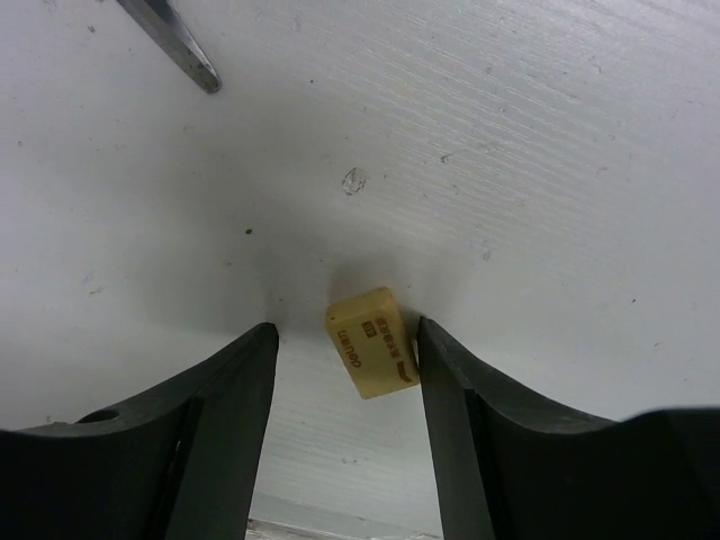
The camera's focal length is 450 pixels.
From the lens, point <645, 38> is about 109mm away.
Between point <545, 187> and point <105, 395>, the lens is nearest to point <545, 187>.
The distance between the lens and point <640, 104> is 116mm.
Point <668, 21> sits 107mm from the camera.
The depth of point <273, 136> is 123mm.
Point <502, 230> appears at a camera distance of 133mm.
